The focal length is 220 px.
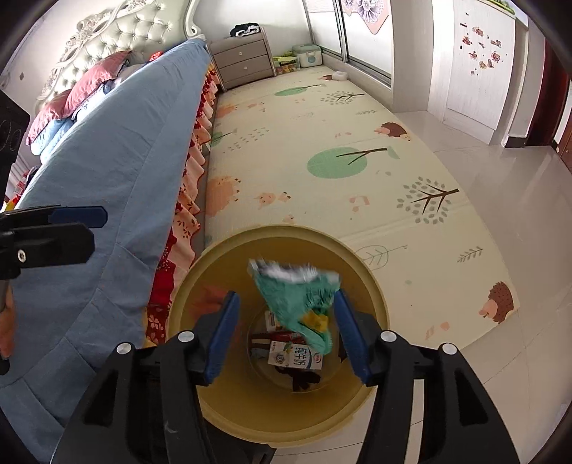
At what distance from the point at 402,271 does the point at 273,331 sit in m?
0.346

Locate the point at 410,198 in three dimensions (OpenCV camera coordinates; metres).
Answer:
(0.385, -0.128, 0.587)

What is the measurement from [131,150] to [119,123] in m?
0.071

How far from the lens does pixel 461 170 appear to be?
607mm

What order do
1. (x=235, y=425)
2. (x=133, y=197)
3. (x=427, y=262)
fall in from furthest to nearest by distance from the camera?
(x=427, y=262) → (x=133, y=197) → (x=235, y=425)

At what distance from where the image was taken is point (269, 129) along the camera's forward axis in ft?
2.980

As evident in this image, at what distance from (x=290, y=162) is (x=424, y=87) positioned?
811 mm

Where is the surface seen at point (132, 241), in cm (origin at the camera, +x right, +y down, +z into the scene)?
(-25.5, 0.2, 30.5)

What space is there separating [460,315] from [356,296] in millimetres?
380

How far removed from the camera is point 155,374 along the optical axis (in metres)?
0.061

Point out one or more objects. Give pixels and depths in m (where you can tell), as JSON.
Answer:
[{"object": "blue-covered bed", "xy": [107, 161], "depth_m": 0.277}, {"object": "green snack wrapper", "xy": [300, 296]}]

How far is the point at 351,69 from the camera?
3.298 ft

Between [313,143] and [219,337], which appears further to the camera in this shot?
[313,143]

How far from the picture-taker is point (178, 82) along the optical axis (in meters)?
0.596

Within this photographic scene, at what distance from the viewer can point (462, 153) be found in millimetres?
644

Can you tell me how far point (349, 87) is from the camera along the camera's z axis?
1.034m

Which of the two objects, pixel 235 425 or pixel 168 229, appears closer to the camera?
pixel 235 425

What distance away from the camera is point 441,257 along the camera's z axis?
48.0 centimetres
